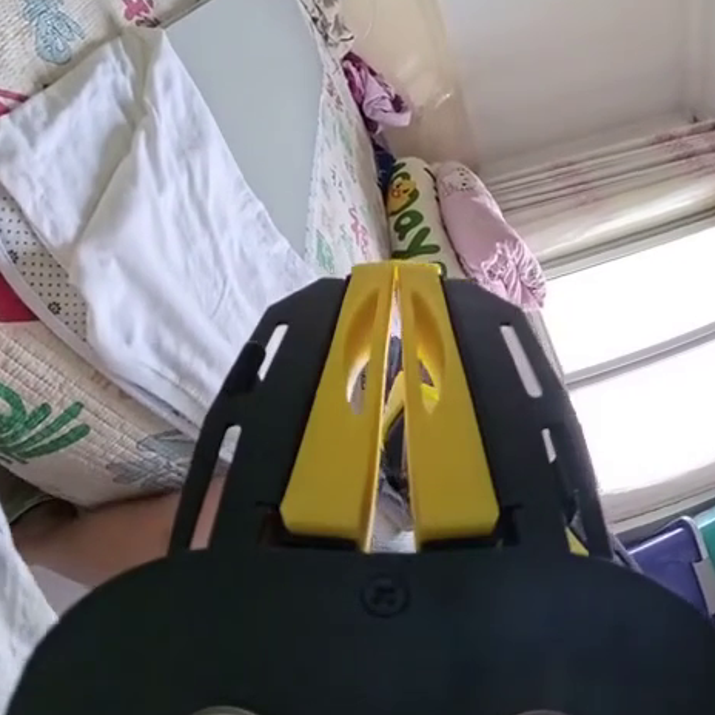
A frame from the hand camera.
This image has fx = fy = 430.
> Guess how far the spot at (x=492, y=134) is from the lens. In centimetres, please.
Approximately 253.8 centimetres.
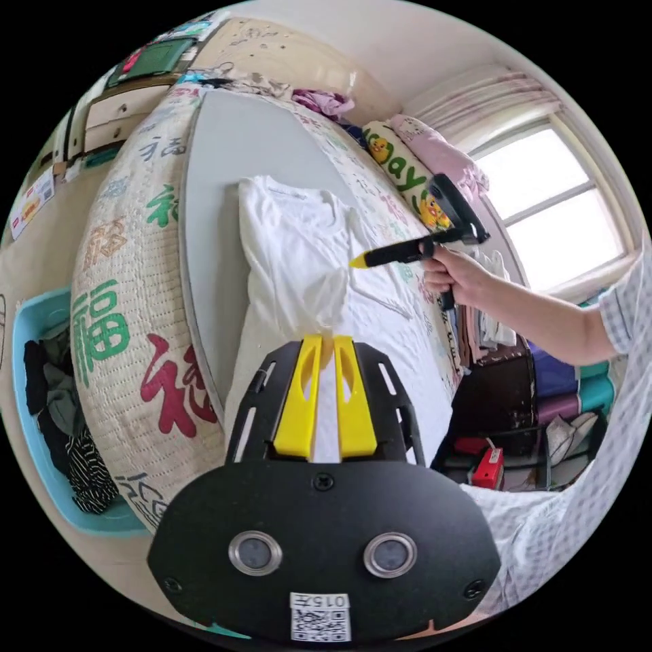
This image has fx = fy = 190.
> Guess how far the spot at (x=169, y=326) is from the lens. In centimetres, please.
Approximately 16.0 centimetres.
